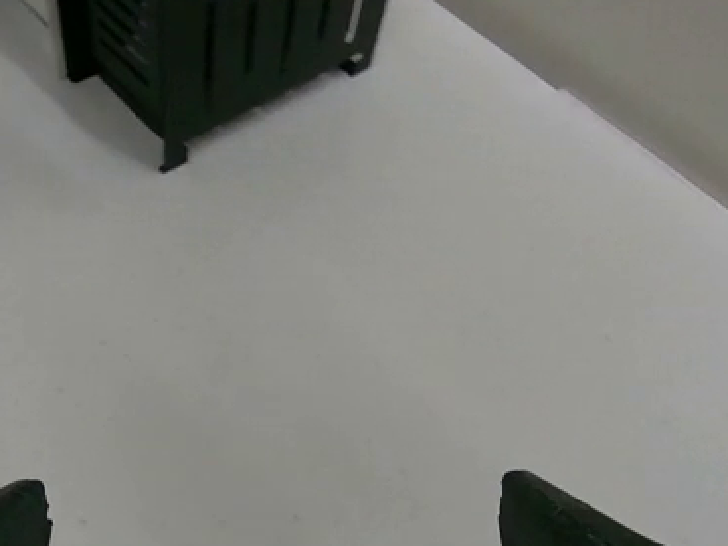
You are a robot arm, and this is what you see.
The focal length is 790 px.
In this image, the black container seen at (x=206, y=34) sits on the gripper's left.
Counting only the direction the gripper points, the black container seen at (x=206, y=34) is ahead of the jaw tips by 347 mm.
